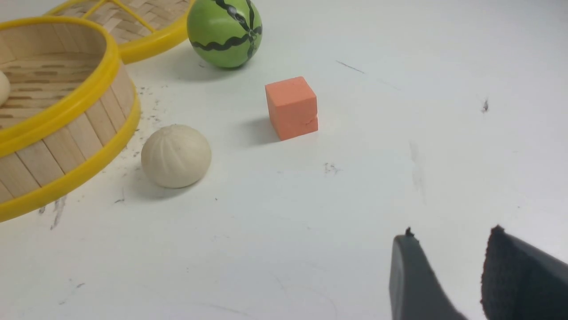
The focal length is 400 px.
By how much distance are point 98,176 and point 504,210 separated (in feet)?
0.970

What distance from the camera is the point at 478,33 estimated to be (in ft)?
1.404

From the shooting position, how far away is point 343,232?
0.259 m

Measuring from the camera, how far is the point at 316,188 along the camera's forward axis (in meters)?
0.289

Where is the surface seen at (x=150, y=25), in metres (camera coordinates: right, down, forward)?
(-0.161, -0.162, 0.460)

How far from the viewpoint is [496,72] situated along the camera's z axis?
0.372 metres

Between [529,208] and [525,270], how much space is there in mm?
198

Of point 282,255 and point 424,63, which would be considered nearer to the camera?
point 282,255

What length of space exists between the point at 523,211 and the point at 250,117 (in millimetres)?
222

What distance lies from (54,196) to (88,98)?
7.9 cm

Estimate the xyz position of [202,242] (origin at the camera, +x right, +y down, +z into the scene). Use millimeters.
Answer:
(-59, 49, 263)

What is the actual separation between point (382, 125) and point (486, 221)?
0.115 metres

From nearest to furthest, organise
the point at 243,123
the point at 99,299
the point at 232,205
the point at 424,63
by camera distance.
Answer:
the point at 99,299, the point at 232,205, the point at 243,123, the point at 424,63

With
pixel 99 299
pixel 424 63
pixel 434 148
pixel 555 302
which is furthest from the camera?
pixel 424 63

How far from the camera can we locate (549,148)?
297 millimetres

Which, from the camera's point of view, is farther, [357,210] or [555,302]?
[357,210]

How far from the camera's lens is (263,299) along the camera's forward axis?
23.0cm

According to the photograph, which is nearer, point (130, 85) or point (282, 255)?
point (282, 255)

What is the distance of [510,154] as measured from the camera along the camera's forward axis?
0.969 feet

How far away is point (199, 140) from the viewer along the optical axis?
293 millimetres

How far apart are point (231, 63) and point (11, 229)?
0.231 m

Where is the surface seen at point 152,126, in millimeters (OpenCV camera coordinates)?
(-125, -36, 360)

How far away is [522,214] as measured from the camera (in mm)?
257
